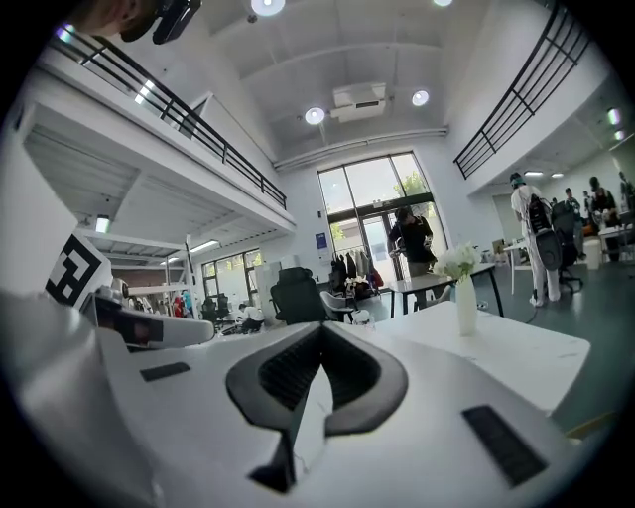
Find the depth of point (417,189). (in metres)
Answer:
about 4.07 metres
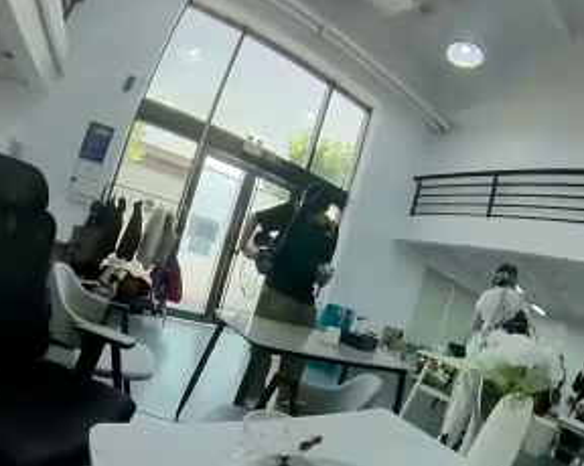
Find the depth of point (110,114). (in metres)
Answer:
about 3.28 metres
